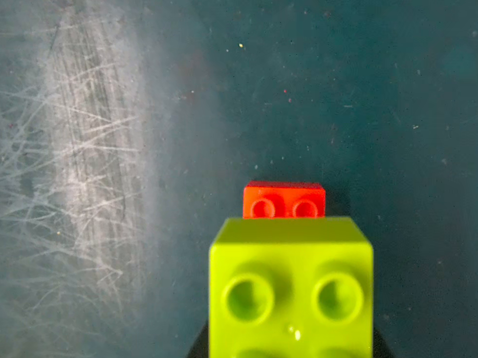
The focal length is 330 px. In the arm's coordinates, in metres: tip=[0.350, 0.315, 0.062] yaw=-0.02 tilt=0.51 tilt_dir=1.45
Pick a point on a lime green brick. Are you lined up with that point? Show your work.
Lime green brick: pixel (290, 267)
Going straight down, the gripper lands at: (281, 324)
Gap right in the image ≈ 0.000 m
Gap up in the image ≈ 0.025 m
Image right, in the arm's axes = (cos(yaw), sin(yaw)) = (cos(-0.02), sin(-0.02)) = (1.000, -0.020)
Image up, in the arm's axes = (-sin(yaw), cos(yaw)) = (0.020, 1.000)
Move = gap right · image right + gap up · image up = 0.000 · (1.000, -0.020) + 0.025 · (0.020, 1.000) = (0.001, 0.025) m
Target = tip + move = (0.350, 0.315) + (0.001, 0.025) = (0.351, 0.340) m
Distance to move = √(0.001² + 0.025²) = 0.025 m
Lined up (within 0.02 m)? 0.025 ≥ 0.02, so no
